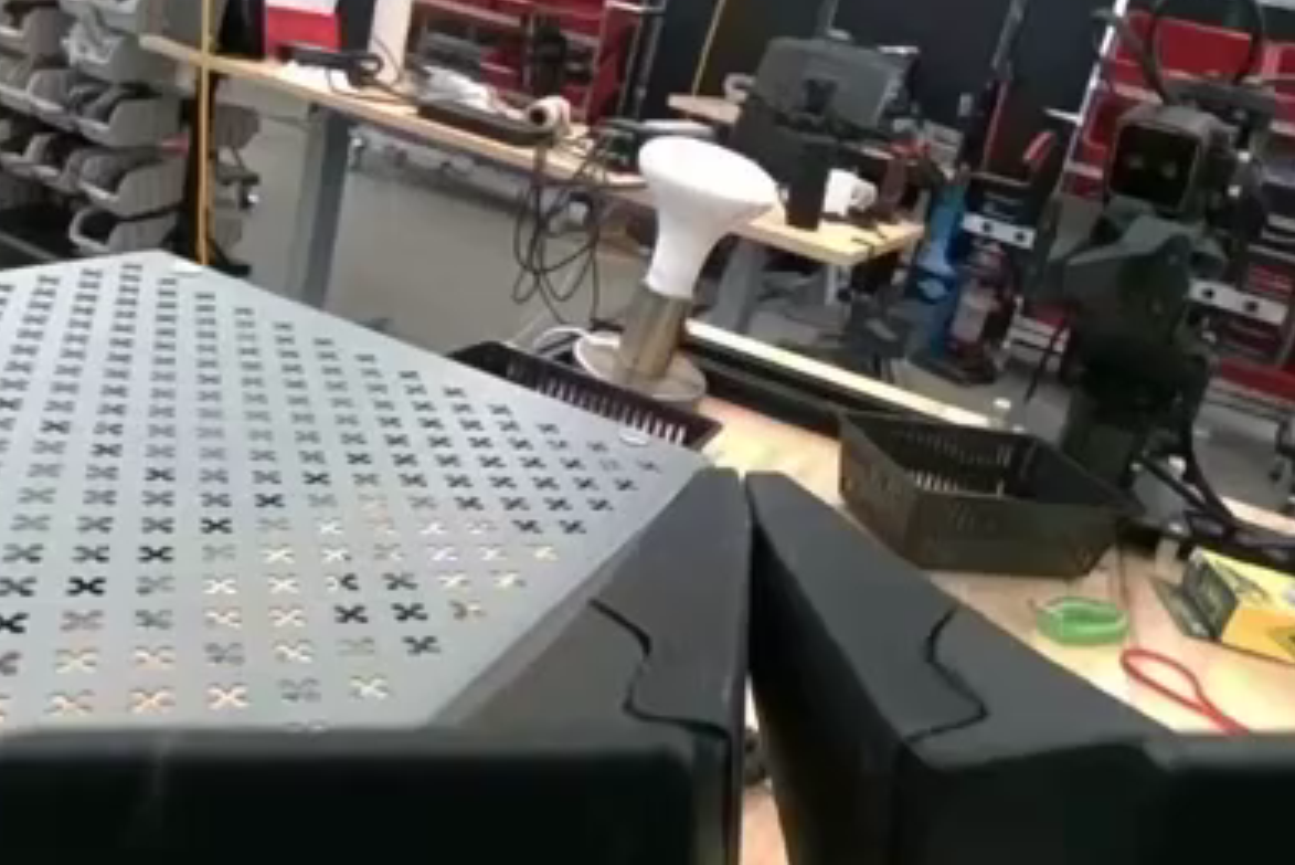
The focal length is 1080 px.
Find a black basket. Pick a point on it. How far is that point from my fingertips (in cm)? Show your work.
Where the fingertips would meet: at (747, 528), depth ≈ 11.0 cm
Black basket: at (982, 502), depth ≈ 59.3 cm
Ahead = object depth - fingertip depth = 59.3 - 11.0 = 48.3 cm
Right of the fingertips ≈ 17.5 cm
Down from the fingertips ≈ 7.0 cm
Distance = √(ahead² + right² + down²) = √(48.3² + 17.5² + 7.0²) = 51.8 cm
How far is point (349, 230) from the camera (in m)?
3.884
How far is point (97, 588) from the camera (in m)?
0.191
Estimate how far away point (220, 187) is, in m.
3.201
